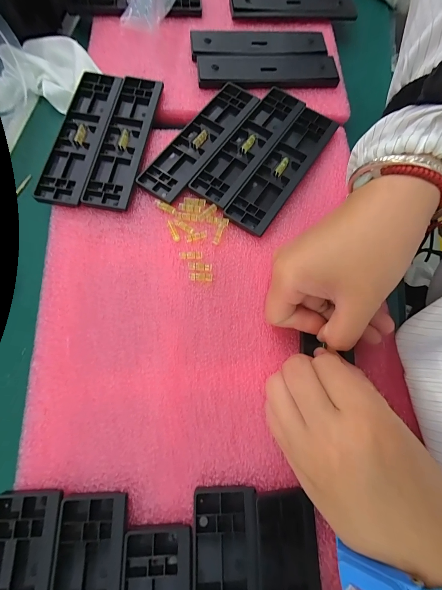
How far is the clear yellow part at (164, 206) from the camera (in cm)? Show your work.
Opposite edges: (155, 203), (176, 212)
Actual size ≈ 2.1 cm
Apparent size = √((176 - 155)² + (212 - 203)²) = 23 px
Focal length ≈ 260 px
Distance from the camera = focal length · actual size / apparent size = 260 · 2.1 / 23 = 23.7 cm
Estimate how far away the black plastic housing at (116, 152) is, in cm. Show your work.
Opposite edges: (141, 79), (102, 208)
Actual size ≈ 13.6 cm
Apparent size = √((141 - 102)² + (208 - 79)²) = 135 px
Distance from the camera = focal length · actual size / apparent size = 260 · 13.6 / 135 = 26.2 cm
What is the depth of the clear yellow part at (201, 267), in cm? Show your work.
Opposite edges: (188, 266), (211, 267)
Actual size ≈ 2.1 cm
Apparent size = √((211 - 188)² + (267 - 266)²) = 23 px
Distance from the camera = focal length · actual size / apparent size = 260 · 2.1 / 23 = 23.7 cm
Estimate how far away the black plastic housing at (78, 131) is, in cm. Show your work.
Opposite edges: (101, 73), (54, 204)
Actual size ≈ 13.9 cm
Apparent size = √((101 - 54)² + (204 - 73)²) = 139 px
Distance from the camera = focal length · actual size / apparent size = 260 · 13.9 / 139 = 26.0 cm
